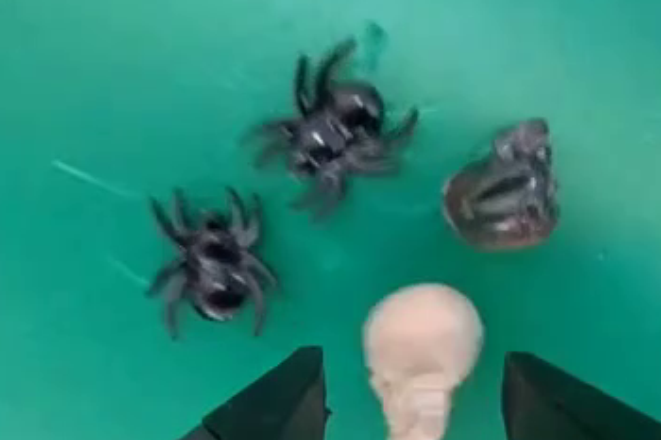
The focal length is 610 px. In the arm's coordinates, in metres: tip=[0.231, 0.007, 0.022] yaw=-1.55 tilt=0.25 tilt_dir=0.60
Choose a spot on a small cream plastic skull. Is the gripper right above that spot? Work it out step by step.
Small cream plastic skull: at (420, 363)
Spot straight below the gripper: (421, 374)
Offset right in the image: about -0.001 m
Offset up in the image: about 0.003 m
Image right, in the arm's axes = (cos(yaw), sin(yaw)) = (cos(-1.55), sin(-1.55)) = (0.021, -1.000)
Image up, in the arm's axes = (-sin(yaw), cos(yaw)) = (1.000, 0.021)
Move = offset right * image right + offset up * image up = -0.001 * (0.021, -1.000) + 0.003 * (1.000, 0.021) = (0.003, 0.001) m
New position = tip + move = (0.231, 0.007) + (0.003, 0.001) = (0.234, 0.008) m
Distance to move = sqrt(0.003^2 + 0.001^2) = 0.003 m
Lined up (within 0.02 m)? 0.003 < 0.02, so yes
